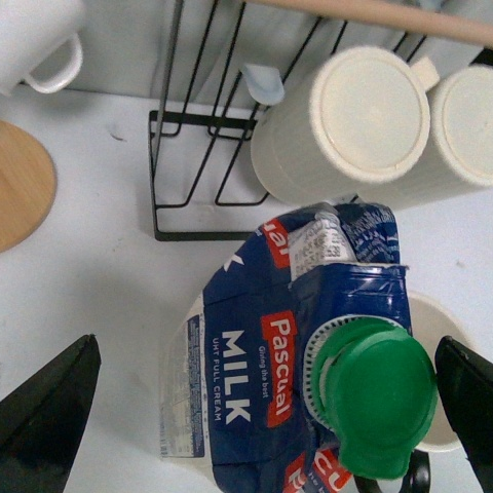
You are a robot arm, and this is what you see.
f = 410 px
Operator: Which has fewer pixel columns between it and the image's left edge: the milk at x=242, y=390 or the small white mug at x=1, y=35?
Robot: the small white mug
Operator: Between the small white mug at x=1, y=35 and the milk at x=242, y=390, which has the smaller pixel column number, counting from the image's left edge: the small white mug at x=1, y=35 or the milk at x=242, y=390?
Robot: the small white mug
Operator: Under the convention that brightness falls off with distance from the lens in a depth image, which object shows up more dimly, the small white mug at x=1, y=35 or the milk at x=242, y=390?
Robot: the small white mug
